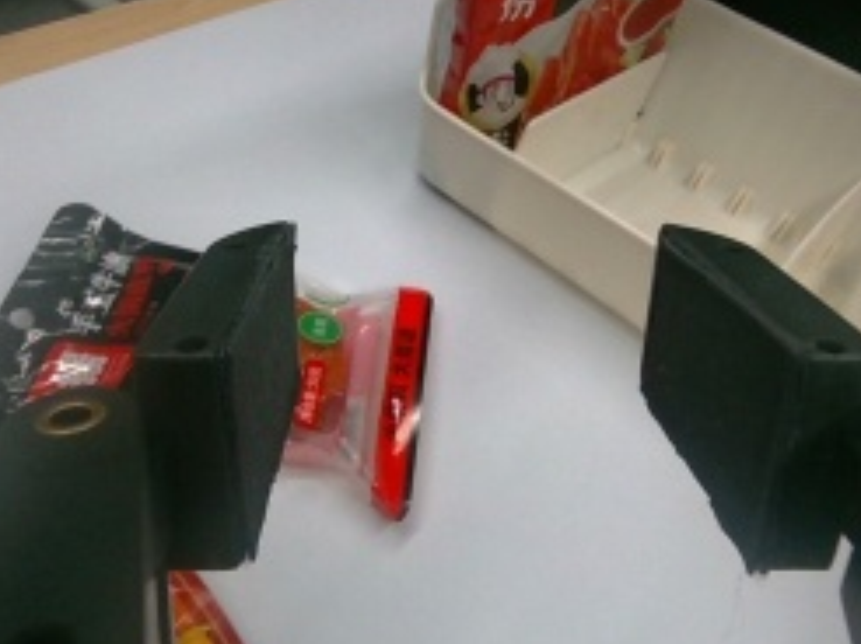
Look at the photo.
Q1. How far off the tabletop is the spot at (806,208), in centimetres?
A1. Around 2.8cm.

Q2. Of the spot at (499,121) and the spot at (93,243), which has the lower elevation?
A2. The spot at (93,243).

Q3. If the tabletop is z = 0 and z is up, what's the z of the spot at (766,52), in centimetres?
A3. Around 8.4cm.

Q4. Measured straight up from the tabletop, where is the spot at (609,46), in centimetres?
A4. Around 7.4cm.

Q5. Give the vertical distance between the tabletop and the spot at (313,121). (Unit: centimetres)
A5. Around 0.0cm.

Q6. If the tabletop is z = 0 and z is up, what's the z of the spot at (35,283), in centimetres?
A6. Around 1.6cm.

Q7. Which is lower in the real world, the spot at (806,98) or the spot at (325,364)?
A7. The spot at (325,364).

